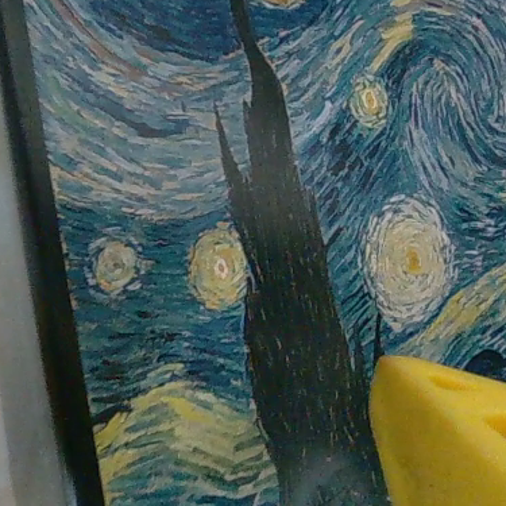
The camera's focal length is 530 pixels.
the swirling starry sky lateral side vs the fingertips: right
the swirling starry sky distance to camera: 14 cm
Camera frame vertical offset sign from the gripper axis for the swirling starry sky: up
